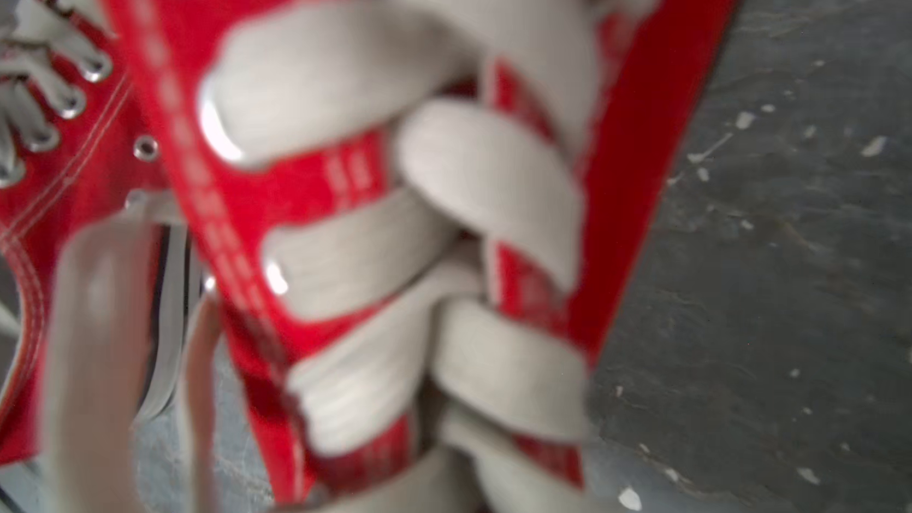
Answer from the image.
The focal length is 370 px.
<question>Where's the shoe at (53, 164) relative to the claw, left or right?</question>
<answer>left</answer>
<question>How far forward must the end effector still travel before its fingertips draw level with the shoe at (53, 164)? [centimetres] Number only.</question>
<answer>6.2</answer>
